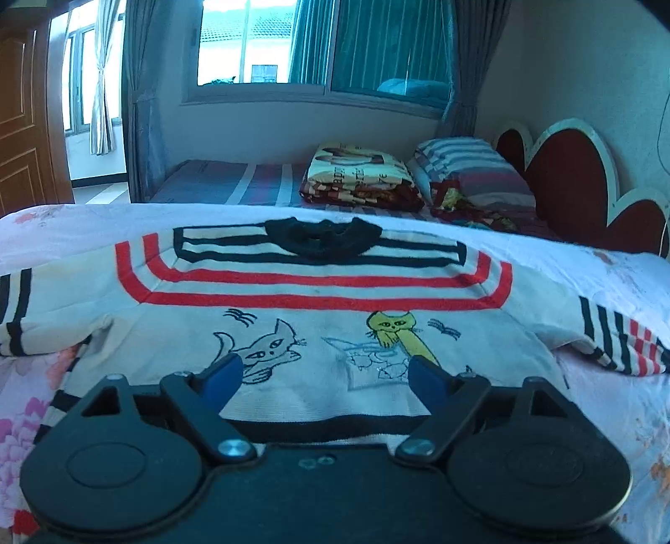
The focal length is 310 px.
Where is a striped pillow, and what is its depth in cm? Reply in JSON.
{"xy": [469, 168], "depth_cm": 124.0}
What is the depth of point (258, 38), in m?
1.430
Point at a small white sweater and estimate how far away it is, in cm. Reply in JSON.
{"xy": [318, 318], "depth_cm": 27.8}
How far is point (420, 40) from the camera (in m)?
1.496
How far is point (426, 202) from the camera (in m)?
1.353
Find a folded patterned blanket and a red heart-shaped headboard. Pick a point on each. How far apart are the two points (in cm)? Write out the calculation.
Folded patterned blanket: at (360, 176), depth ≈ 118.8 cm
Red heart-shaped headboard: at (578, 176), depth ≈ 105.2 cm
Difference in the image plane ≈ 106.5 cm
Depth difference = 118.8 − 105.2 = 13.6 cm
Total distance = √(difference in the image plane² + depth difference²) = √(106.5² + 13.6²) = 107.4 cm
